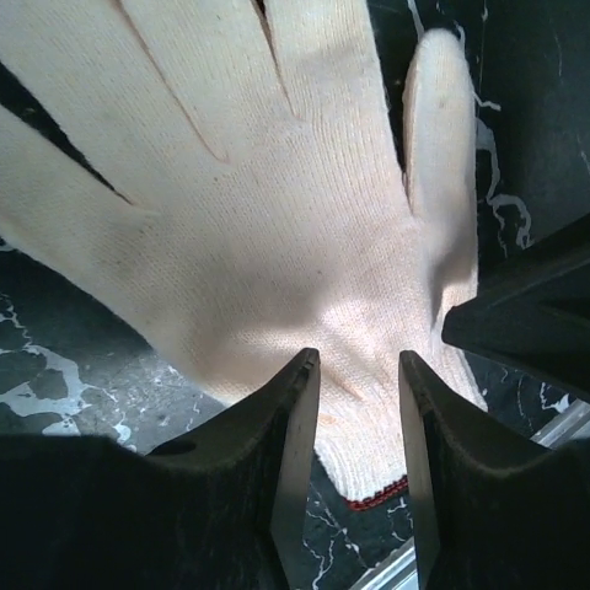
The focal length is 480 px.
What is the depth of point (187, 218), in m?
0.140
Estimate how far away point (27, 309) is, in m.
0.135
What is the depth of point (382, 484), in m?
0.209
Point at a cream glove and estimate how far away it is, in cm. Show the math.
Position in the image: (259, 230)
Endpoints: (28, 253), (476, 253)
Apparent size = 476 - 28 = 448 px
Real size ≈ 14.8 cm
Distance = focal length · real size / apparent size = 480 · 14.8 / 448 = 15.9 cm
